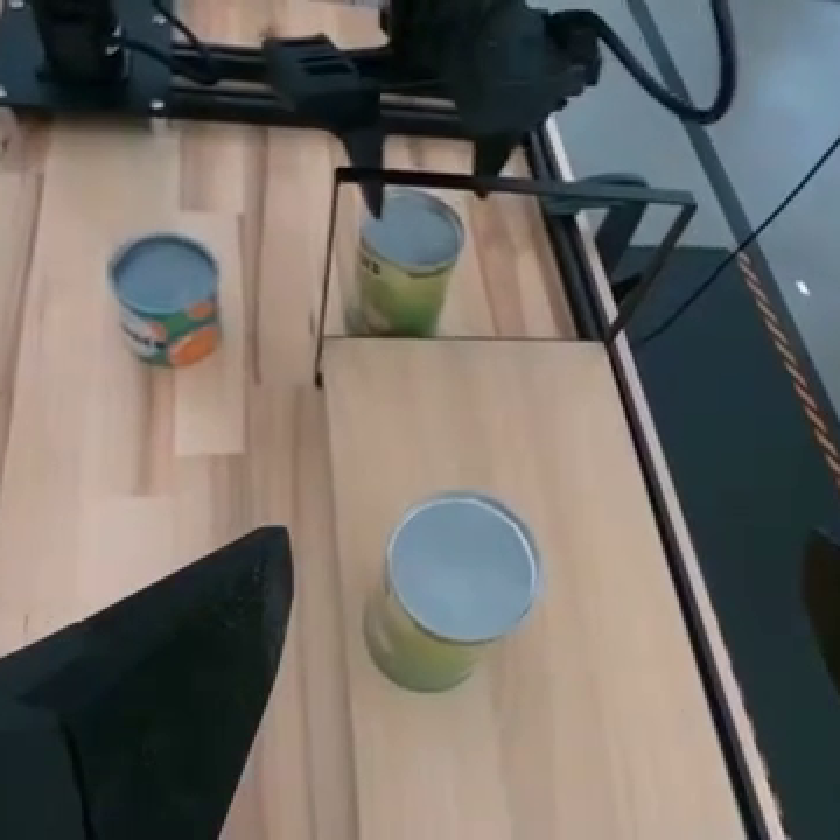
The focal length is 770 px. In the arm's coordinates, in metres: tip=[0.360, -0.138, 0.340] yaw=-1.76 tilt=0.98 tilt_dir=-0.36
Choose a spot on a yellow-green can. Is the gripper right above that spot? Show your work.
Yellow-green can: at (411, 241)
Where the gripper would land: (342, 834)
Offset right in the picture ≈ -0.002 m
Offset up in the picture ≈ 0.316 m
Picture right, in the arm's axes = (cos(yaw), sin(yaw)) = (cos(-1.76), sin(-1.76)) = (-0.188, -0.982)
Picture up, in the arm's axes = (-sin(yaw), cos(yaw)) = (0.982, -0.188)
Move = offset right * picture right + offset up * picture up = -0.002 * (-0.188, -0.982) + 0.316 * (0.982, -0.188) = (0.311, -0.057) m
Target = tip + move = (0.360, -0.138) + (0.311, -0.057) = (0.671, -0.195) m
Distance to move = sqrt(0.311^2 + (-0.057)^2) = 0.316 m
Lined up (within 0.02 m)? 0.316 >= 0.02, so no
